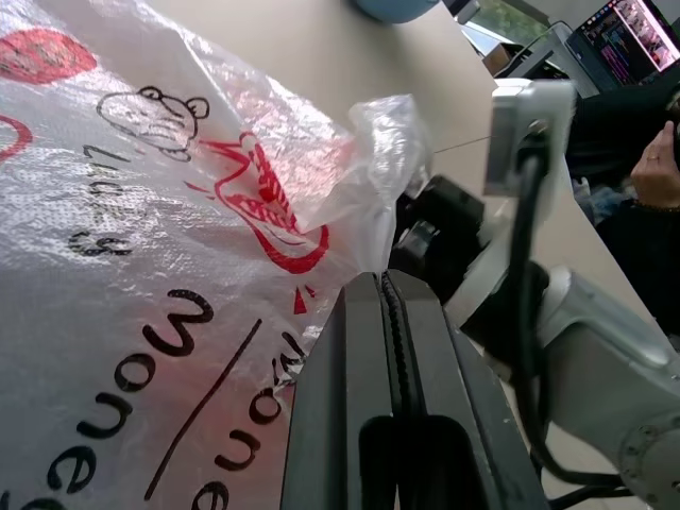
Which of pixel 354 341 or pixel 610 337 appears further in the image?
pixel 610 337

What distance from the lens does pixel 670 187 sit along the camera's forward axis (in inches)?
32.57

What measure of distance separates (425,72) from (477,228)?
35.1 cm

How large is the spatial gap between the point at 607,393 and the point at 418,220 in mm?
111

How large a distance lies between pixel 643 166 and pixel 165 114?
0.973 metres

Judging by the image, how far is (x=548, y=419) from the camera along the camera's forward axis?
19.3 centimetres

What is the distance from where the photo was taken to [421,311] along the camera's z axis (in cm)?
7.5

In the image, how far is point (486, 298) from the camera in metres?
0.164

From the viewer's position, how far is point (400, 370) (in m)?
0.066

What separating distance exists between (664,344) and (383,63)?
34.2 cm

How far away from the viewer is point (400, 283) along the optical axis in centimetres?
8.5

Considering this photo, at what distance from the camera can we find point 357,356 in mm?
66

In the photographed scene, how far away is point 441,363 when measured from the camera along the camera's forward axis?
0.214 ft

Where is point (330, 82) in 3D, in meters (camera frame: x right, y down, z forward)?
(-0.007, -0.143, 0.340)

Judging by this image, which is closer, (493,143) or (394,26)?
(493,143)

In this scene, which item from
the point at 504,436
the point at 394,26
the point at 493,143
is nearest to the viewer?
the point at 504,436

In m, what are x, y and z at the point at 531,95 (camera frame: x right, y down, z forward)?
(0.071, -0.060, 0.153)

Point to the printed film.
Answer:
(159,267)
